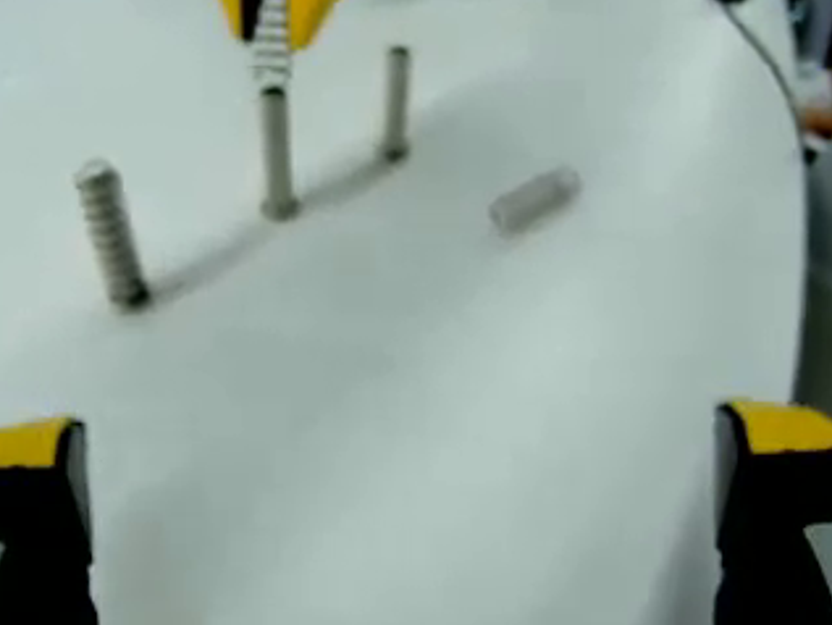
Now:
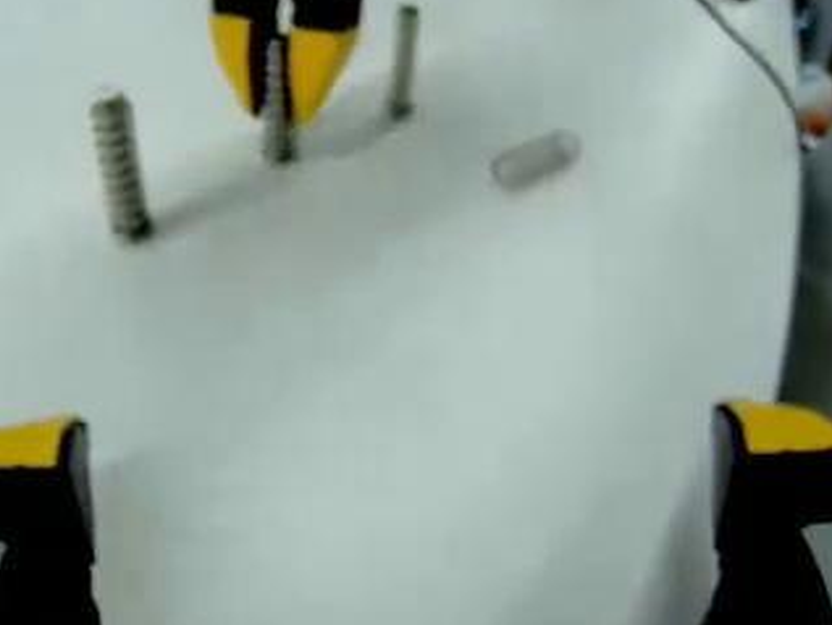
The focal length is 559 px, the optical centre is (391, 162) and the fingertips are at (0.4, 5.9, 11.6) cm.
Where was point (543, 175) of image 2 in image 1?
[542, 215]
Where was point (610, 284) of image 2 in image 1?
[614, 325]
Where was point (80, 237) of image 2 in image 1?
[75, 305]
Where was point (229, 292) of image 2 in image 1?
[229, 358]
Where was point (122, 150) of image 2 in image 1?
[112, 222]
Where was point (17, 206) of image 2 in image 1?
[12, 272]
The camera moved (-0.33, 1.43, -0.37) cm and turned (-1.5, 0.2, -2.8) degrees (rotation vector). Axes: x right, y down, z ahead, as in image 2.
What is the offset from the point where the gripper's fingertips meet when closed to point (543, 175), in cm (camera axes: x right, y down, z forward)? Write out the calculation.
Same point in image 1: (542, 215)
Lens distortion: small
With the camera's turn undone = (542, 215) rotated by (1.5, -0.2, 2.8) degrees = (537, 207)
Disparity in y = 207 - 175 = 32 px
Pixels from centre = 207 - 162 = 45 px
Depth = (focal length * move down - pixels from centre * move ahead) / disparity = (559 * 1.43 - 45 * (-0.37)) / 32 = (799.37 - (-16.65)) / 32 = 816.02 / 32 = 25.5 cm
Right of the camera ≈ 7.1 cm
Down from the camera ≈ 0.6 cm
From the fingertips = (right, down, depth) - fingertips = (7.1, 0.6, 25.5) - (0.4, 5.9, 11.6) = (6.7, -5.3, 13.9) cm
Between the fingers? no
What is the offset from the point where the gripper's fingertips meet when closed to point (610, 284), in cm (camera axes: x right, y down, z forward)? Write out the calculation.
Same point in image 1: (614, 325)
Lens distortion: too large to triangulate
Depth ≈ 19.4 cm
Right of the camera ≈ 8.2 cm
Down from the camera ≈ 4.6 cm
From the fingertips = (right, down, depth) - fingertips = (8.2, 4.6, 19.4) - (0.4, 5.9, 11.6) = (7.8, -1.3, 7.8) cm
Between the fingers? no
